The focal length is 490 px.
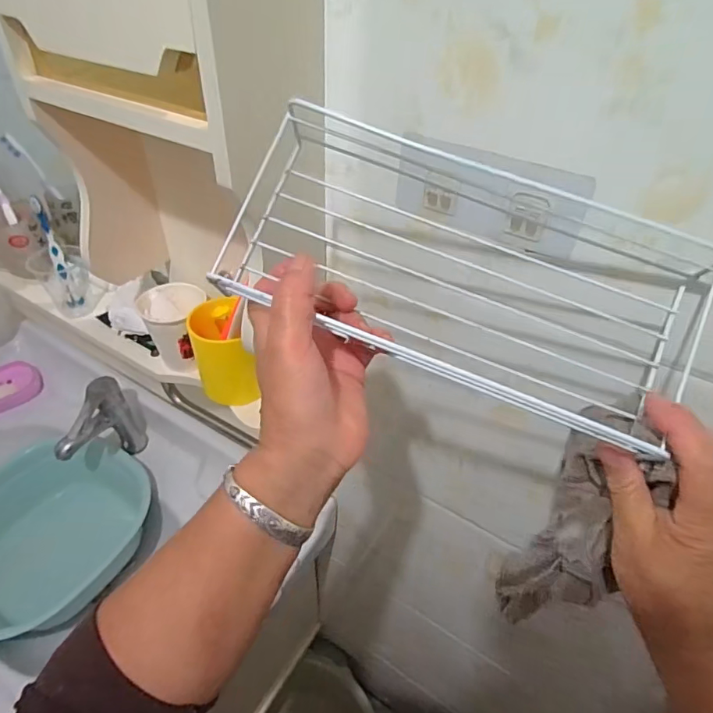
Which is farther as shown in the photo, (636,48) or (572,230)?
(572,230)

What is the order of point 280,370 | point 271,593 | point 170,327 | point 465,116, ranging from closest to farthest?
point 280,370 < point 271,593 < point 465,116 < point 170,327

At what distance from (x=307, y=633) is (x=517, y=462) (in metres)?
0.762

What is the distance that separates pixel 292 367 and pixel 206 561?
0.382 feet

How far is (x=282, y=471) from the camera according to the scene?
0.839ft

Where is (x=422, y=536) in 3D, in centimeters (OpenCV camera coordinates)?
(9.1, 24.9, 67.2)

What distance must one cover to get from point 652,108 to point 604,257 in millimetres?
93

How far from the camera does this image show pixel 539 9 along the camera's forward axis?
0.904ft

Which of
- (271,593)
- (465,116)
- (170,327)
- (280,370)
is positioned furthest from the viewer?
(170,327)

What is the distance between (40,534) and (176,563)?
2.394 feet

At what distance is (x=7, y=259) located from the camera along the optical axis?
69.7 cm

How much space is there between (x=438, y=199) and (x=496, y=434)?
0.243 metres

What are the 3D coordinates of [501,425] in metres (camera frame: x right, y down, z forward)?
(0.143, 0.068, 0.479)

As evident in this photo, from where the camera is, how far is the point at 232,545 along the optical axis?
0.869 ft

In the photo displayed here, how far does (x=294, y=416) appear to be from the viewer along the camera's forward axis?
9.87 inches

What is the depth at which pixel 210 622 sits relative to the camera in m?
0.261

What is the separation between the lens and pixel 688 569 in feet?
0.836

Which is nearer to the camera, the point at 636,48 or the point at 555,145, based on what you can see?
the point at 636,48

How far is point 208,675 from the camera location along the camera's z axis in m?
0.270

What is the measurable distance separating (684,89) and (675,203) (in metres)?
0.061

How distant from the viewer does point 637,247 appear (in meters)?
0.314

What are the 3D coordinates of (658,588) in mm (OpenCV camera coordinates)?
(166, 127, 266)

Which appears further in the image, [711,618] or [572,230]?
[572,230]
